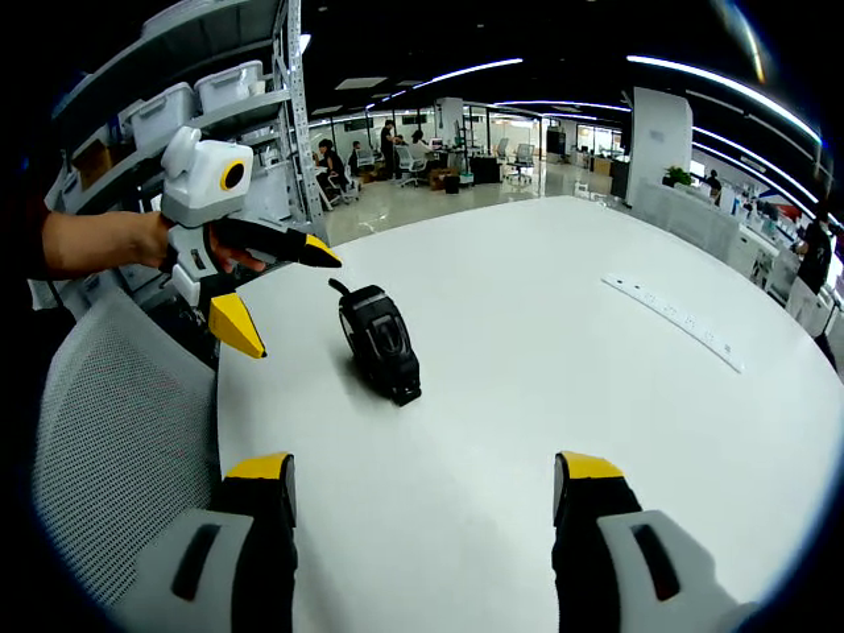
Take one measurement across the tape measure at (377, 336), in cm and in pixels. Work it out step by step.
True span ≈ 11.2 cm
Edge pixels: (357, 289), (406, 403)
Apparent span = sqrt((406 - 357)^2 + (403 - 289)^2) = 124 px
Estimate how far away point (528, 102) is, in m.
4.456
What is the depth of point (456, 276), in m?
0.430
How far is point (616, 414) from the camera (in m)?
0.210
